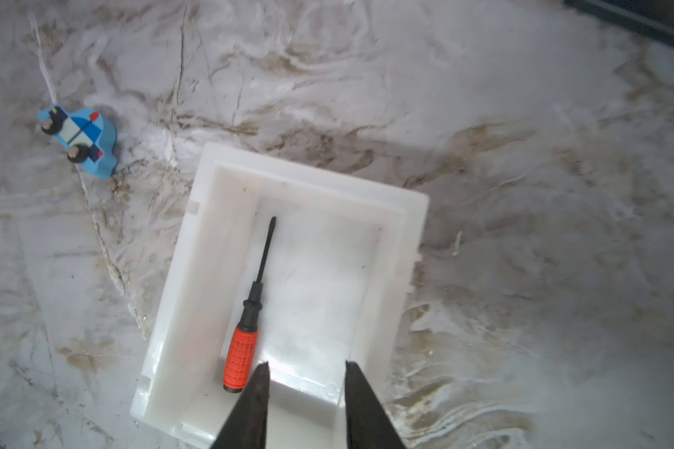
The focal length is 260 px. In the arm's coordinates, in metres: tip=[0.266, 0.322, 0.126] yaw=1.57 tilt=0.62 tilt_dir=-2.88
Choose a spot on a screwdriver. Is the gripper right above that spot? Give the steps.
Screwdriver: at (242, 348)
Spot straight below the gripper: (331, 317)
Gap right in the picture ≈ -0.063 m
Gap up in the picture ≈ -0.018 m
Picture right, in the arm's axes = (cos(yaw), sin(yaw)) = (cos(1.57), sin(1.57)) = (0.001, 1.000)
Picture up, in the arm's axes = (-sin(yaw), cos(yaw)) = (-1.000, 0.001)
Move = gap right · picture right + gap up · picture up = -0.063 · (0.001, 1.000) + (-0.018) · (-1.000, 0.001) = (0.018, -0.063) m
Goal = tip + move = (0.266, 0.322) + (0.018, -0.063) = (0.284, 0.259) m
Distance to move = √(0.018² + (-0.063)²) = 0.066 m
Lined up (within 0.02 m)? 0.066 ≥ 0.02, so no
